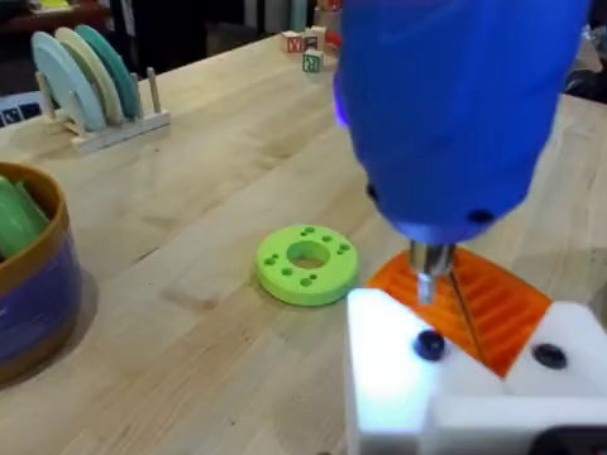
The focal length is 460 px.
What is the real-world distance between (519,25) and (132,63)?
306.4 centimetres

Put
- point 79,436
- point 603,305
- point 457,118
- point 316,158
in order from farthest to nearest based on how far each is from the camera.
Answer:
point 316,158 → point 603,305 → point 79,436 → point 457,118

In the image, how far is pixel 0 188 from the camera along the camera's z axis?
0.32 metres

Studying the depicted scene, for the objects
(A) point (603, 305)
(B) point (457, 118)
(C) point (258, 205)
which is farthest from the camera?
(C) point (258, 205)

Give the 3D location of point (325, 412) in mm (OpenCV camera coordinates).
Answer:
(15, 123, 303)

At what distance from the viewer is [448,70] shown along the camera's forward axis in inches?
3.22

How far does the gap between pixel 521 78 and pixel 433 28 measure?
19mm

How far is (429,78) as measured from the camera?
0.08 meters

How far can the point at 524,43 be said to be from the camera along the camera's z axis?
0.08 m

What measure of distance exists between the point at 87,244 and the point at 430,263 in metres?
0.36

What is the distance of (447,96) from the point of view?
0.276 feet

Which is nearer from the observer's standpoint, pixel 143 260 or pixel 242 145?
pixel 143 260

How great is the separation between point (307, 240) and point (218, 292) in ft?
0.29

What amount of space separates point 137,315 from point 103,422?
0.09 meters

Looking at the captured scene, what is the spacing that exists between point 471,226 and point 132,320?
314 mm

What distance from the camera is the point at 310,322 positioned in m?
0.36

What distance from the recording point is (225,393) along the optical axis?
1.022 ft

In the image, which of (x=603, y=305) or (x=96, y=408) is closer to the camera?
(x=96, y=408)

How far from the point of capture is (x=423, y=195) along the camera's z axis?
0.10 meters

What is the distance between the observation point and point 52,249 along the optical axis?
0.29 meters

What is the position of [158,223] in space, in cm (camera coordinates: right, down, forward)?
(-14.0, -0.4, 45.6)

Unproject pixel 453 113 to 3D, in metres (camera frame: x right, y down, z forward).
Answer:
(0.028, -0.021, 0.085)

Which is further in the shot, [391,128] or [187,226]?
[187,226]
